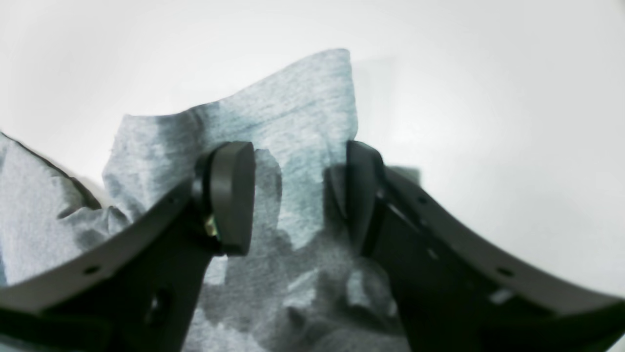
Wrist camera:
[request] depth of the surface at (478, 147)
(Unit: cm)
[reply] 9.5 centimetres
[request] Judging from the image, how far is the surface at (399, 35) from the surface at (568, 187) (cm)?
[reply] 7.8 centimetres
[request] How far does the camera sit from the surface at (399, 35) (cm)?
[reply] 10.0 centimetres
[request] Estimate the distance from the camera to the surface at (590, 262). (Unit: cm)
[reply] 8.8 centimetres
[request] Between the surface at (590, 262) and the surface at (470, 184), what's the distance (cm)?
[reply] 4.5 centimetres
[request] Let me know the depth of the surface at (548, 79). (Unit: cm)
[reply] 8.7 centimetres
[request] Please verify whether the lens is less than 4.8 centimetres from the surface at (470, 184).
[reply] no
